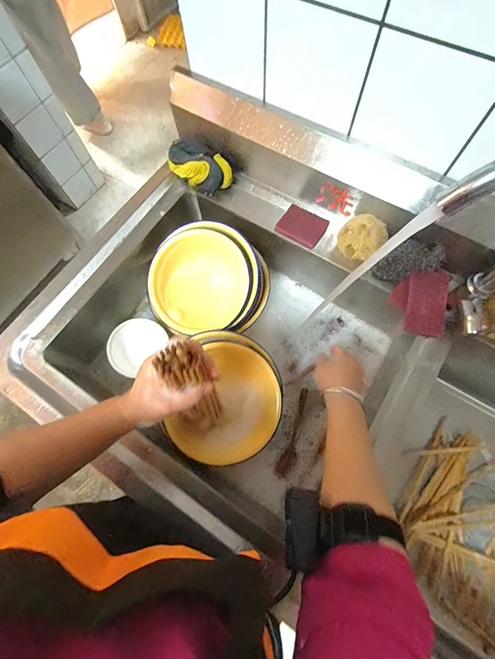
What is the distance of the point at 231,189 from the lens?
603mm

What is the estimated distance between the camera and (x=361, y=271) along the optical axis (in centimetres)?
37.4

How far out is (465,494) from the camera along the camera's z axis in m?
0.579

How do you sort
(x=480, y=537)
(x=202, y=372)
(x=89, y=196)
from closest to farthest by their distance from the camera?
(x=202, y=372), (x=480, y=537), (x=89, y=196)

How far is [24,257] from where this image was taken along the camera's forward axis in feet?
5.341

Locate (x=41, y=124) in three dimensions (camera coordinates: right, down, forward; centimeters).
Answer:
(-83.3, -83.1, 123.7)

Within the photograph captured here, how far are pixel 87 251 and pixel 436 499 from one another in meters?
0.788

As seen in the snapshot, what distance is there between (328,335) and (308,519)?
0.399 m

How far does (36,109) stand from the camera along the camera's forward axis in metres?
1.191

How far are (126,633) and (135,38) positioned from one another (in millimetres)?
2944

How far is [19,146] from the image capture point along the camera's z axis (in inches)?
48.86

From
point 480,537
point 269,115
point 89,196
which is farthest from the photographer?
point 89,196

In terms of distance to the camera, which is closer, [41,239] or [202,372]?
[202,372]

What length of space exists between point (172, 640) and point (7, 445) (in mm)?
251

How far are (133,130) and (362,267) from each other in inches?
72.79

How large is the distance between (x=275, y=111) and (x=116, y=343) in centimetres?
48.2

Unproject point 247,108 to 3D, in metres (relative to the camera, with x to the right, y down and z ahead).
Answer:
(0.000, -0.361, 0.497)

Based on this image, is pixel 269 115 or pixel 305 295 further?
pixel 305 295

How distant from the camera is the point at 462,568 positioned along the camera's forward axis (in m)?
0.543

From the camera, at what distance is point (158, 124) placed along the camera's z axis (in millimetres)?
1726

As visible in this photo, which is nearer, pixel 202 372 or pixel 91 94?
pixel 202 372

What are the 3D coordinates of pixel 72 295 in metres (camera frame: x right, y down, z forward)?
(-0.306, -0.060, 0.534)

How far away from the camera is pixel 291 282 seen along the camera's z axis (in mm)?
681
